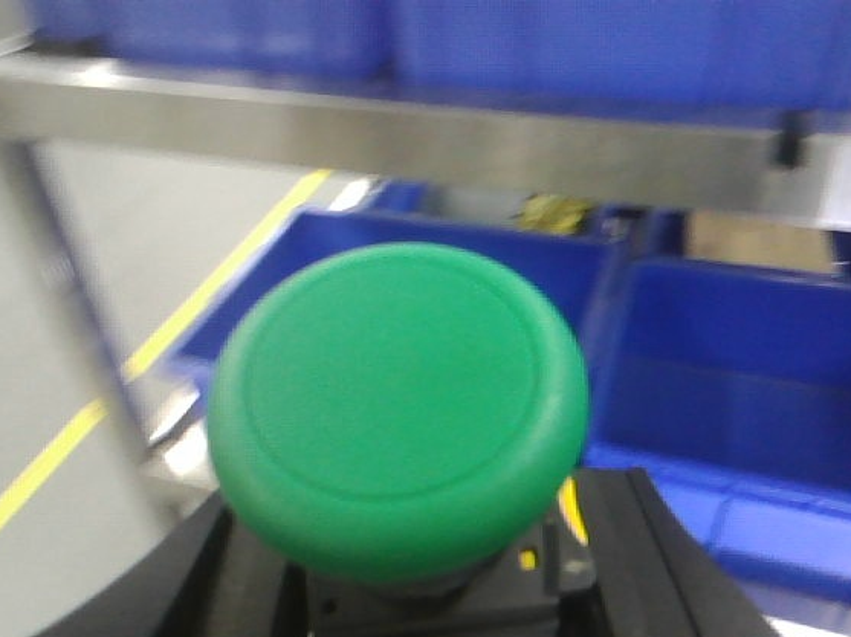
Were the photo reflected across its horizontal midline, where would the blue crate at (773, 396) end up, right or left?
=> Right.
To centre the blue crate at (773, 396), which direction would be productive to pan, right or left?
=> Right.
